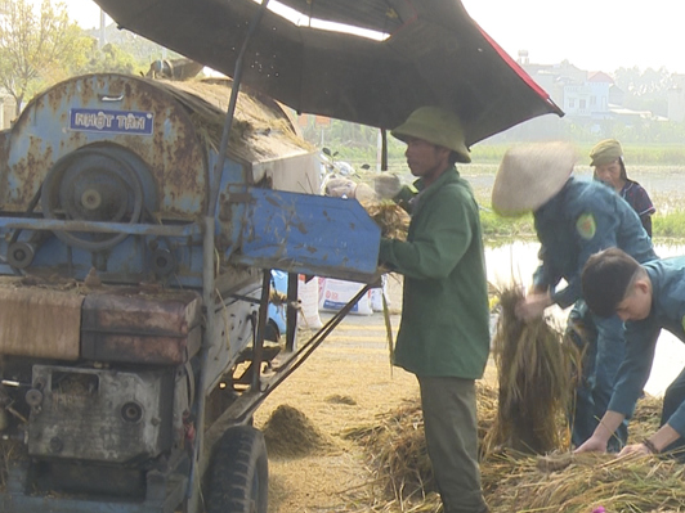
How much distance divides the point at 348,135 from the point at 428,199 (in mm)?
52460

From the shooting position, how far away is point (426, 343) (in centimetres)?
426

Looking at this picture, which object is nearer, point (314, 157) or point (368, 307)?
point (314, 157)

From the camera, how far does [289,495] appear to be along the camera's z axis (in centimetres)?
538

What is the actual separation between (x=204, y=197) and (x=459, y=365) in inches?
48.6

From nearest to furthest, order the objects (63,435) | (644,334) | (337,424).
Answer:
(63,435), (644,334), (337,424)

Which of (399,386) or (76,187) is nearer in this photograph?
(76,187)

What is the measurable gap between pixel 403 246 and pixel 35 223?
1434 millimetres

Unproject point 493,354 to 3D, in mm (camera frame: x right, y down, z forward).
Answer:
(758, 490, 5181)

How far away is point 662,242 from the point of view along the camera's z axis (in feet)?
63.0

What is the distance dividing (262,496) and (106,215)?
1425 millimetres

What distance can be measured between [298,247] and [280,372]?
1.63 m

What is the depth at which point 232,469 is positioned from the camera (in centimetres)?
407

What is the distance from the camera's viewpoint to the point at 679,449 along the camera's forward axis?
14.6ft

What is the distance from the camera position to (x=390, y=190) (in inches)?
200

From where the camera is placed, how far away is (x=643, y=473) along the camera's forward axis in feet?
12.8

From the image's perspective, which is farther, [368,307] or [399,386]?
[368,307]

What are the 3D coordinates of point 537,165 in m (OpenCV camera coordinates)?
(1.01, -0.47, 5.32)

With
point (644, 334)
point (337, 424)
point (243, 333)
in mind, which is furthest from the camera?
point (337, 424)

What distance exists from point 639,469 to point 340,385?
393 centimetres

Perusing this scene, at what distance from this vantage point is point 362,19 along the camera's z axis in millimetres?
4798

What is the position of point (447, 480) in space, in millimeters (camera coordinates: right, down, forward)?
(430, 919, 4249)

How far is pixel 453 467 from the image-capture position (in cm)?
424
